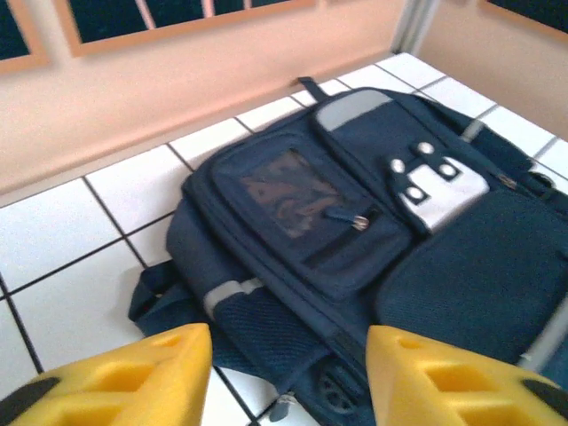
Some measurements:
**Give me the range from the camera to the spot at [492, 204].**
roughly 0.336m

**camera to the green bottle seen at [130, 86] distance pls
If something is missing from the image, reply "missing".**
missing

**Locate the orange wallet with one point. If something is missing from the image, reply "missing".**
missing

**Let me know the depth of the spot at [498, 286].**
roughly 0.275m

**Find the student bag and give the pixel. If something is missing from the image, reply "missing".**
[355, 257]

